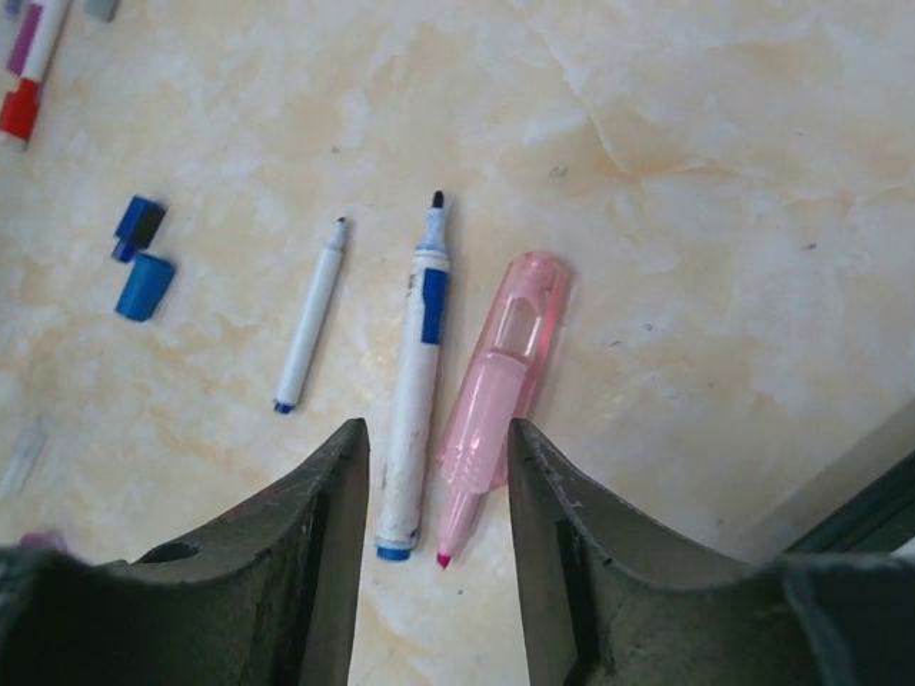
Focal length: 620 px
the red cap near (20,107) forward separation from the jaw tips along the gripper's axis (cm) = 24.6
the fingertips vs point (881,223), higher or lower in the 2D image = lower
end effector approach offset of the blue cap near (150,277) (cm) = 13.2
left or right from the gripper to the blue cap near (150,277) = left
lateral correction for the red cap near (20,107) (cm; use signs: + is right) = -24.2
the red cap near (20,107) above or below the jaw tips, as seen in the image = above
